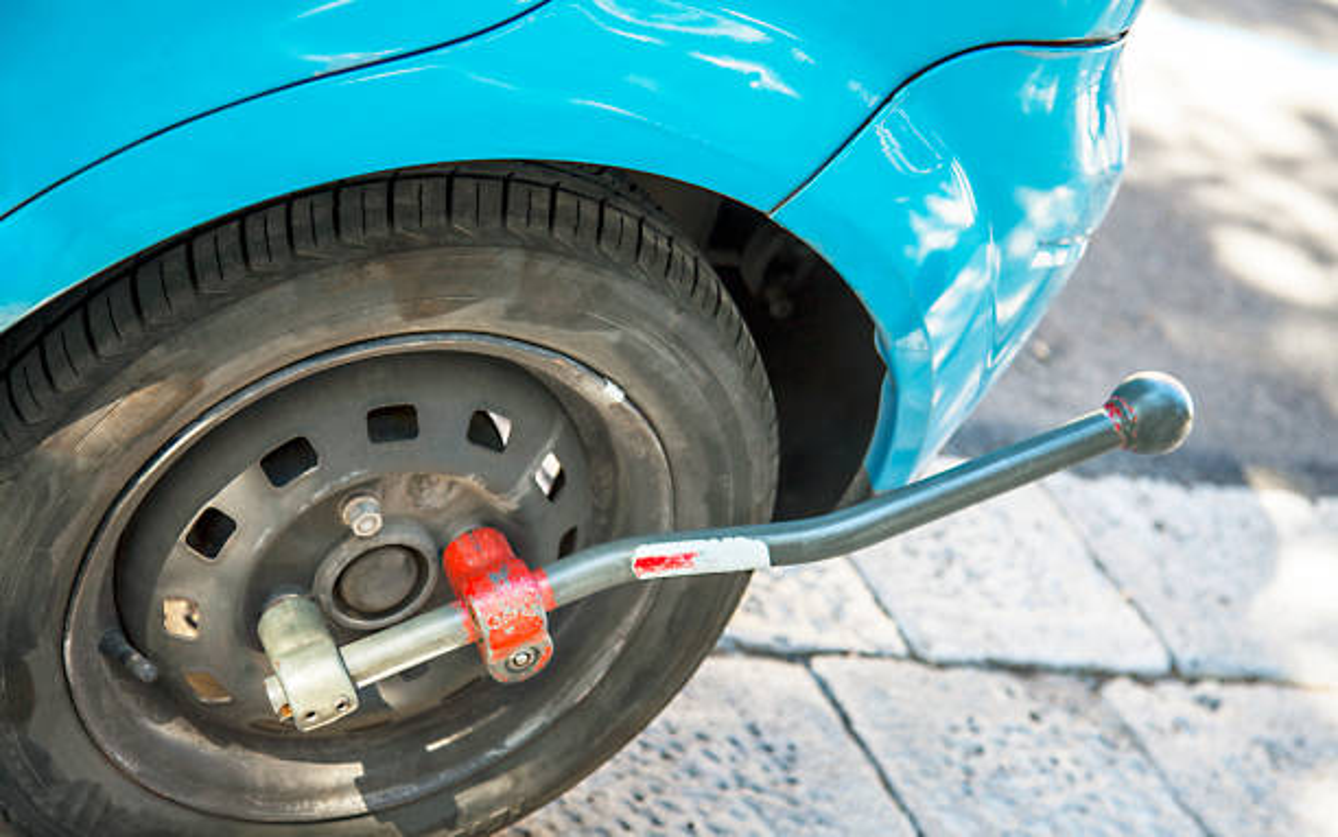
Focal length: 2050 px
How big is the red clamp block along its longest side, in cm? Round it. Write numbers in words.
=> nine centimetres
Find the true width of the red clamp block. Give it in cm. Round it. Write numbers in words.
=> five centimetres
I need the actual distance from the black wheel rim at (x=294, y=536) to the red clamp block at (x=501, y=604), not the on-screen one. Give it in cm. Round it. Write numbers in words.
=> twelve centimetres
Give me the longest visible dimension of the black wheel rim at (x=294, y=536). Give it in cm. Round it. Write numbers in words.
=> thirty-six centimetres
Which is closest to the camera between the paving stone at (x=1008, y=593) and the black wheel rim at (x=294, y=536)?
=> the black wheel rim
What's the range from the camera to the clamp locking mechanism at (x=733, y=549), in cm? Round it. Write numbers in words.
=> one hundred eighteen centimetres
